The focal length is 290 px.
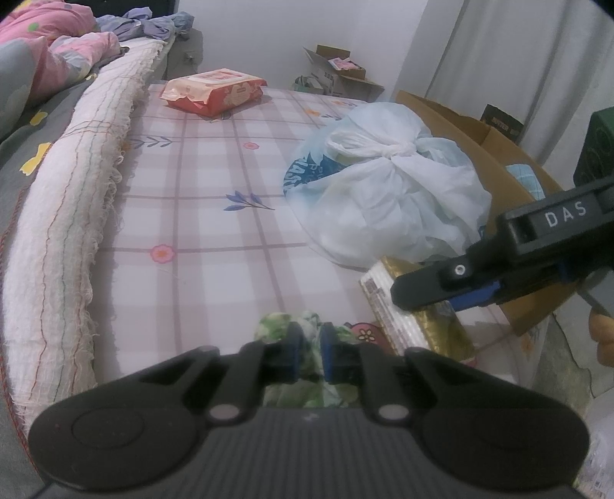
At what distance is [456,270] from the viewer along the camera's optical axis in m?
0.12

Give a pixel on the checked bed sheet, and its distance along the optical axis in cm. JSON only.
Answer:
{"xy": [200, 215], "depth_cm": 25.5}

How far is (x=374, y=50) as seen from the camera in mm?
1538

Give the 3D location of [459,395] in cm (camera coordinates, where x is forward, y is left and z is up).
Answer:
(6.1, -3.8, -3.4)

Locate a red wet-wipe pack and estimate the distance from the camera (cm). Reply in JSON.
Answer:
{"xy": [215, 90], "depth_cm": 38.0}

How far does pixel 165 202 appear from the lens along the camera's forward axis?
25.3cm

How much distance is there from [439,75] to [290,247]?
76.13 inches

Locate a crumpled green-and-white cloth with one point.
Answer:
(307, 334)

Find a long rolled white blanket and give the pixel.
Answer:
(65, 215)

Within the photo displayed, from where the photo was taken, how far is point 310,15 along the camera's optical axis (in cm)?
143.5

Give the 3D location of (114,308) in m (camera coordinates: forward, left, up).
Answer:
(0.164, 0.138, -0.033)

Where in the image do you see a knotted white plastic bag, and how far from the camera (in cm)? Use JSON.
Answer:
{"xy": [388, 192], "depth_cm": 23.4}

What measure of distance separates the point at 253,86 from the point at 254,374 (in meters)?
0.54

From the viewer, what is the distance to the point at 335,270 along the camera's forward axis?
0.25m

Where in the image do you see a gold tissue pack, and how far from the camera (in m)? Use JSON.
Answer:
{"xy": [430, 326], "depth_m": 0.134}

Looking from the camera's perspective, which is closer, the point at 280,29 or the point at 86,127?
the point at 86,127

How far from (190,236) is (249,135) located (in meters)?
0.23

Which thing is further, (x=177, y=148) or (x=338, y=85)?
(x=338, y=85)

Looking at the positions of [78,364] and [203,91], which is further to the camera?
[203,91]

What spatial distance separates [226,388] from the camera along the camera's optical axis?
0.07 meters

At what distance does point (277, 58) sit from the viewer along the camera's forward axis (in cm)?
162.8

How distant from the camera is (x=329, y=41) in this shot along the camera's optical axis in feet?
5.37
